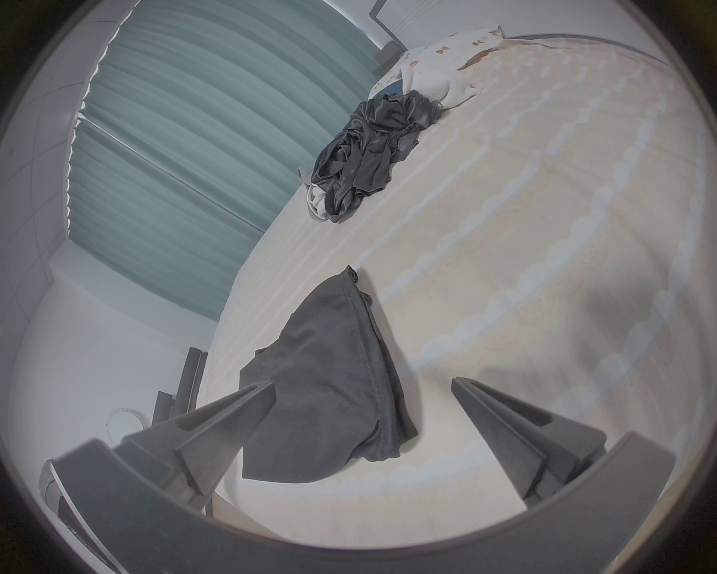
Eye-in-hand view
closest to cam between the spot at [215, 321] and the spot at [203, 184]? spot at [203, 184]
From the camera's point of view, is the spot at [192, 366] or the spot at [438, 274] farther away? spot at [192, 366]
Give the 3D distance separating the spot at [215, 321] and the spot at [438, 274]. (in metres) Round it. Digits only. 3.0
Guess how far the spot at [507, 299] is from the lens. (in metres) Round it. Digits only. 0.1
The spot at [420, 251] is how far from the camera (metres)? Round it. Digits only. 0.2
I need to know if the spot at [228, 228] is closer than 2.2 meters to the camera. Yes.
